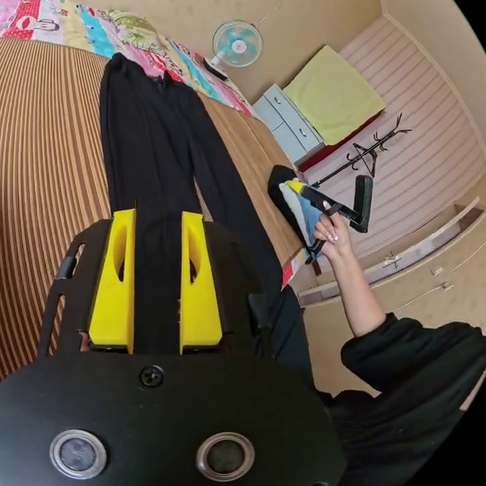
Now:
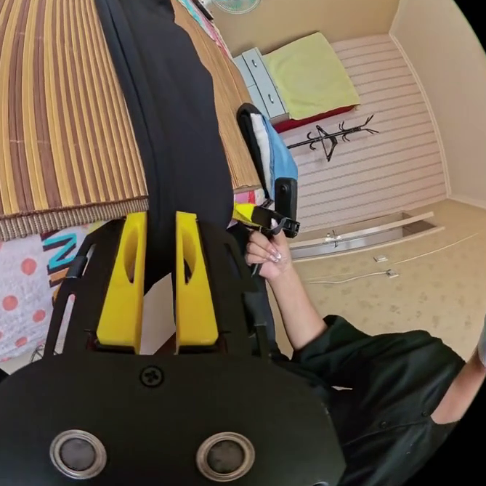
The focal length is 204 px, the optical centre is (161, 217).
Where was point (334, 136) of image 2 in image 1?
[372, 149]
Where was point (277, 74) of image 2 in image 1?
[301, 104]
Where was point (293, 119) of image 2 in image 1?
[330, 145]
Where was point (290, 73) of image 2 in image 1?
[313, 99]
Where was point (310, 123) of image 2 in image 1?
[346, 143]
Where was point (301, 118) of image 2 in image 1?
[337, 141]
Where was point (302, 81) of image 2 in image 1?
[327, 104]
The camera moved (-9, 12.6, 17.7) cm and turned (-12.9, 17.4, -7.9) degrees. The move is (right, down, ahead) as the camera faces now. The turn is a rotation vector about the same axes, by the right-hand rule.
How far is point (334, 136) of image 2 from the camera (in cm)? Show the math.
Match in image 1: (372, 149)
Lens distortion: too large to triangulate
Depth by eye ≈ 200.0 cm
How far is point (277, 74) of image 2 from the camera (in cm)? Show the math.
Match in image 1: (301, 104)
Lens distortion: too large to triangulate
Depth by eye ≈ 202.2 cm
